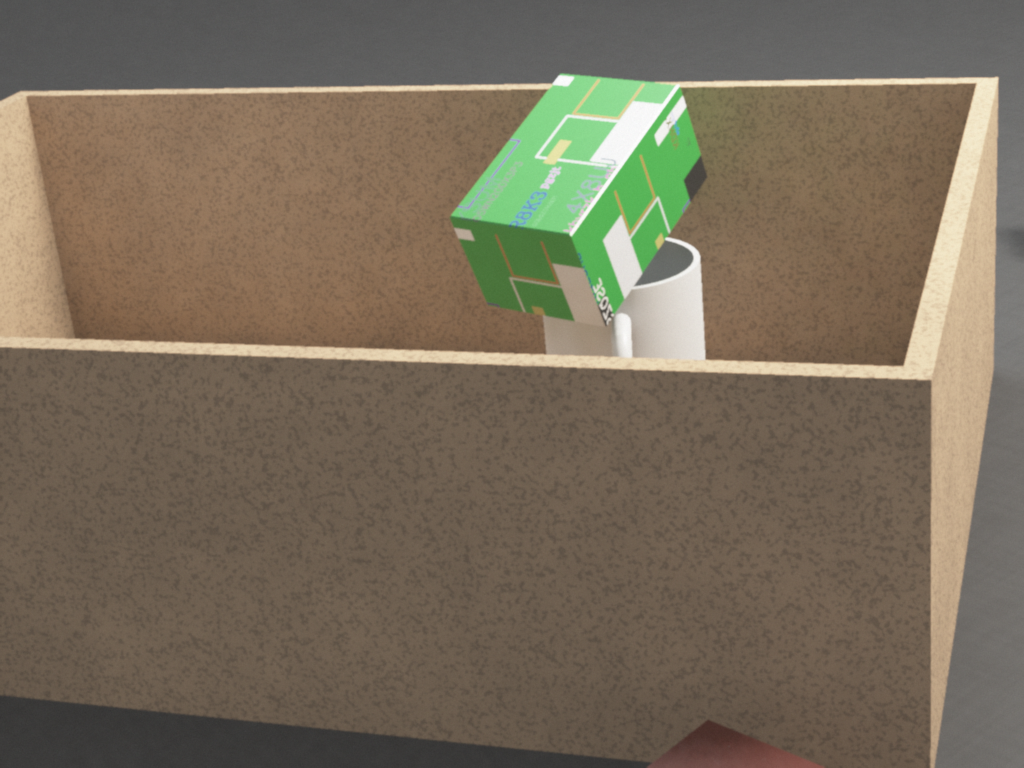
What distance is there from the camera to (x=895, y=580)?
64.7 cm

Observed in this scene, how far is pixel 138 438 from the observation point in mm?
721

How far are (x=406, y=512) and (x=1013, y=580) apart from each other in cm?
29.4

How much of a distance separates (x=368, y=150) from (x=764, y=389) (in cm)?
49.6

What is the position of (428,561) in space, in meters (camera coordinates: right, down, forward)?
(-0.033, 0.070, 0.704)

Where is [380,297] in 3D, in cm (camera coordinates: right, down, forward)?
(-8.1, -5.4, 111.2)

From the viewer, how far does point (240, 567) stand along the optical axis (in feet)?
2.402

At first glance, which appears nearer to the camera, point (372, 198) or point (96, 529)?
point (96, 529)

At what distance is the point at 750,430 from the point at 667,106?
0.318 m

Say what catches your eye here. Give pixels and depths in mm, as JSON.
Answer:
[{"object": "box", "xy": [581, 198], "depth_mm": 879}]

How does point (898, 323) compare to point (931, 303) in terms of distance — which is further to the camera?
point (898, 323)

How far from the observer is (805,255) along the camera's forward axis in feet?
3.345

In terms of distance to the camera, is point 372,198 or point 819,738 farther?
point 372,198

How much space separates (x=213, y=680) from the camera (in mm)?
761

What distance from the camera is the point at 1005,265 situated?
1.174 metres

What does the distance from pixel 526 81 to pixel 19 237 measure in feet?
2.378

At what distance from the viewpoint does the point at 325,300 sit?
3.690 feet

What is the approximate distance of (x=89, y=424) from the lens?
725 millimetres
